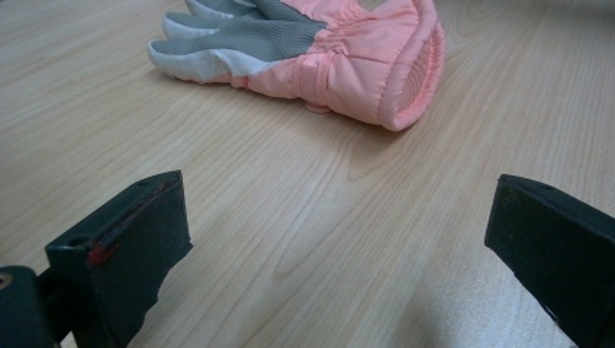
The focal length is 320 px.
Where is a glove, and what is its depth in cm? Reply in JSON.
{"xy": [325, 52], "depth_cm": 17.0}
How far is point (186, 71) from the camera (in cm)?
21.0
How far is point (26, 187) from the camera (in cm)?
16.3
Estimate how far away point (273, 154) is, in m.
0.168
